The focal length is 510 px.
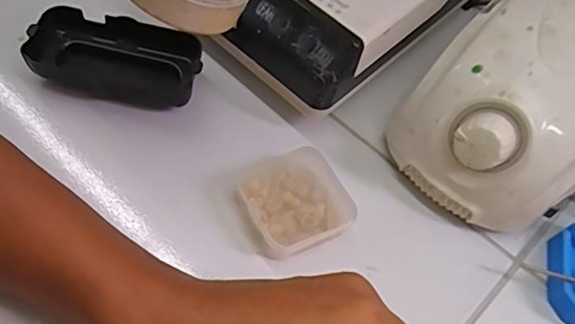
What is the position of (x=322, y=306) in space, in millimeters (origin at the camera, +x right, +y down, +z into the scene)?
(13, 58, 203)

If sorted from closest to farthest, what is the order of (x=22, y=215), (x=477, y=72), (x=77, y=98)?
1. (x=22, y=215)
2. (x=477, y=72)
3. (x=77, y=98)

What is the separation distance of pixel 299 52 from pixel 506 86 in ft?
0.360

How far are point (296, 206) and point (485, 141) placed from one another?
0.337 ft

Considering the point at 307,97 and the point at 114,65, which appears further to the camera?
the point at 114,65

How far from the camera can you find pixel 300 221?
0.974 ft

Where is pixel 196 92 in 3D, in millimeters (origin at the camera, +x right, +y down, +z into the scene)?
(-62, -45, 339)

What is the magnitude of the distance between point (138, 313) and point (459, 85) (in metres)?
0.209

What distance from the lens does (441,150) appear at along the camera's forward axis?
305 mm

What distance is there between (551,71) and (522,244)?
0.101 metres

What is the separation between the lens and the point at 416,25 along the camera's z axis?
1.137 feet

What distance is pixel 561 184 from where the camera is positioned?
0.296m

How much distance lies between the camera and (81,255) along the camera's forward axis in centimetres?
21.0

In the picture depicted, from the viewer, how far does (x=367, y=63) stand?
0.323 meters

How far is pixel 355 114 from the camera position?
13.92 inches

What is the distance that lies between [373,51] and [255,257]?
139mm

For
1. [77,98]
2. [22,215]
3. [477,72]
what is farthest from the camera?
[77,98]

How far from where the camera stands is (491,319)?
0.298 m

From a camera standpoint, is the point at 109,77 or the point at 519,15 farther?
the point at 109,77

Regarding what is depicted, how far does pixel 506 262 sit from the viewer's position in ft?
1.045

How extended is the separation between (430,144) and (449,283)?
0.080 meters

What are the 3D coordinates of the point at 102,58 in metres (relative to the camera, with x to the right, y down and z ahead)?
(-0.128, -0.070, 0.345)

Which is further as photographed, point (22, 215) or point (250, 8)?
point (250, 8)
